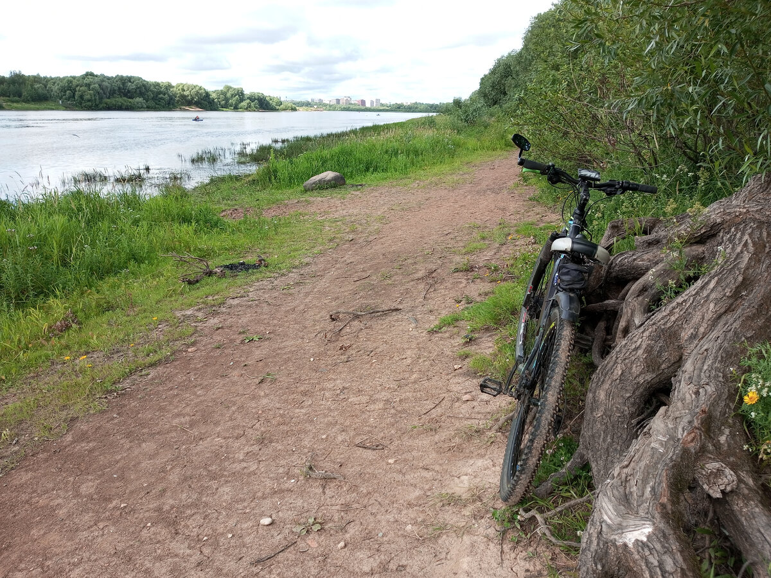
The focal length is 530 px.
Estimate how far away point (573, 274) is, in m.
2.852
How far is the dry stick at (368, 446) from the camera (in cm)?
382.4
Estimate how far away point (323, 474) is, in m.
3.590
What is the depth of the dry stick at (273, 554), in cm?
295.7
